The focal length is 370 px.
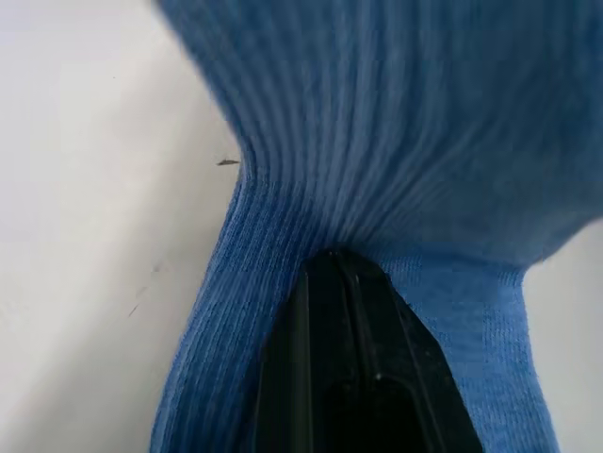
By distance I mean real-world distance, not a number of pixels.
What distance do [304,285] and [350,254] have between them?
15 mm

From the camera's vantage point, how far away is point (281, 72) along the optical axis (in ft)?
0.202

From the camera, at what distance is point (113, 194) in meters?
0.118

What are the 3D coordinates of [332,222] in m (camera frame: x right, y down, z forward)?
(0.008, -0.001, 0.087)

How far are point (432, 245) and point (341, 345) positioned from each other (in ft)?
0.149

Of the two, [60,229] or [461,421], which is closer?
[461,421]

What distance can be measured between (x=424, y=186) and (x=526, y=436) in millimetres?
64

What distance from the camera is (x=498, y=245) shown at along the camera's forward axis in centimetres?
9.7

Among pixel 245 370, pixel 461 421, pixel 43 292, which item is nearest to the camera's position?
pixel 461 421

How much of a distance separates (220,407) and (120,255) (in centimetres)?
5.6

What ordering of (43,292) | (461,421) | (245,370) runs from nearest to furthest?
(461,421) < (245,370) < (43,292)

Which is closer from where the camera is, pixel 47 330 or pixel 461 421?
pixel 461 421

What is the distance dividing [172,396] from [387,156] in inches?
2.58

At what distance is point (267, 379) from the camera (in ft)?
0.208

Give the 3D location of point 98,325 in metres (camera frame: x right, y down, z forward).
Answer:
(-0.052, 0.025, 0.095)

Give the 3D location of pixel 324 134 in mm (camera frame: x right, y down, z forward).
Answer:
(5, -17, 70)

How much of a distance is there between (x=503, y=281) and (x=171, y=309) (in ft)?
0.293

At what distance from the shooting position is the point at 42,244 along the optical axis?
10.7 cm

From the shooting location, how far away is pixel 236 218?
9.0 centimetres

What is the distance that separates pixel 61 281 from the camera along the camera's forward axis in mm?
101

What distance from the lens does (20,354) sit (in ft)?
0.294

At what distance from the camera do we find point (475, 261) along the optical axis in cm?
9.9

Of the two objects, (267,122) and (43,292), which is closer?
(267,122)
